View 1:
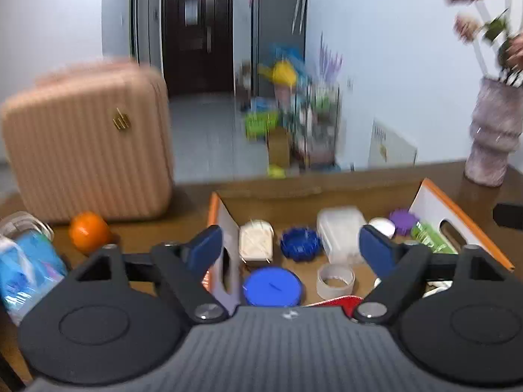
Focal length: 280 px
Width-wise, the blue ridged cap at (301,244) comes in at 0.055 metres.
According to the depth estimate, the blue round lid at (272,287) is 0.296 metres from the camera.
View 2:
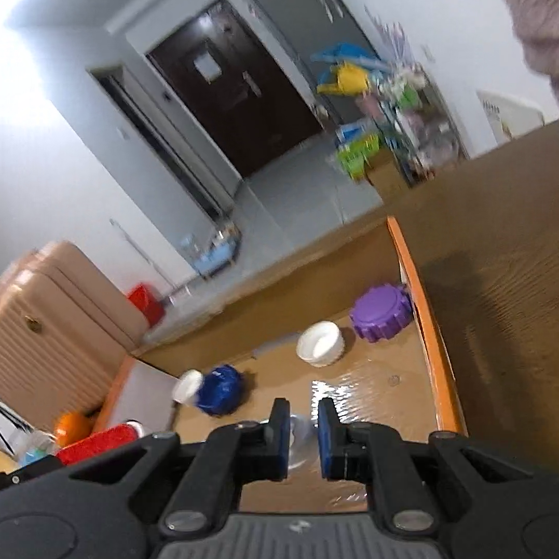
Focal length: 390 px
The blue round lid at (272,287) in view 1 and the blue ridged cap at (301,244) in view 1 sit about 0.082 metres from each other.
